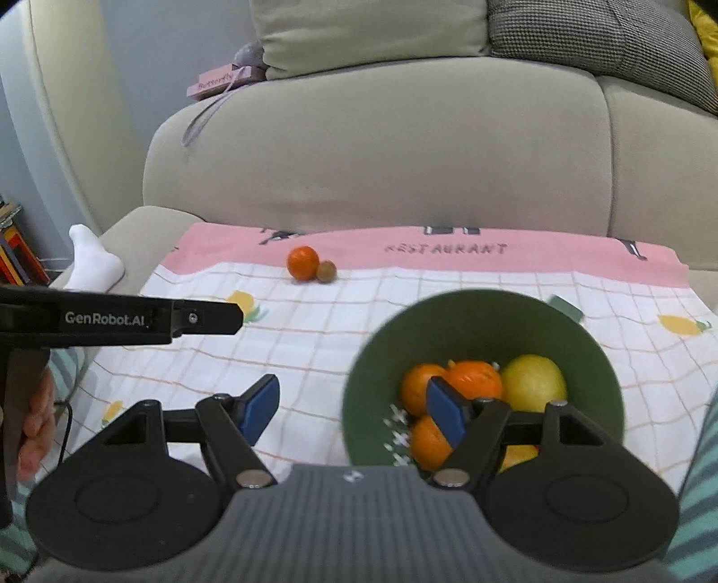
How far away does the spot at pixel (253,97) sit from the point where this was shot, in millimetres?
approx. 534 millimetres

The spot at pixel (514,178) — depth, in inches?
approx. 17.4 inches

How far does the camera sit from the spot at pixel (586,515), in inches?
approx. 1.5 inches

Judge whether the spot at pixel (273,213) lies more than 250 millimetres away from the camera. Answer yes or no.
yes

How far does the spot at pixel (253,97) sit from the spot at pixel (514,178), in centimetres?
approx. 48.5 centimetres

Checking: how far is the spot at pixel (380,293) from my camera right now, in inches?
approx. 15.7 inches

